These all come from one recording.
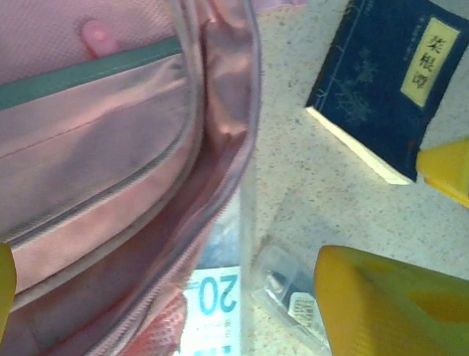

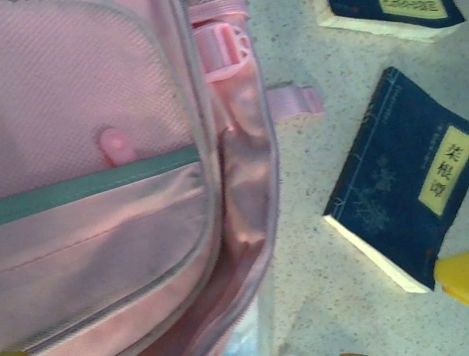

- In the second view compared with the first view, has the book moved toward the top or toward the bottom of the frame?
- toward the bottom
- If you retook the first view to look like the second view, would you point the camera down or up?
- up
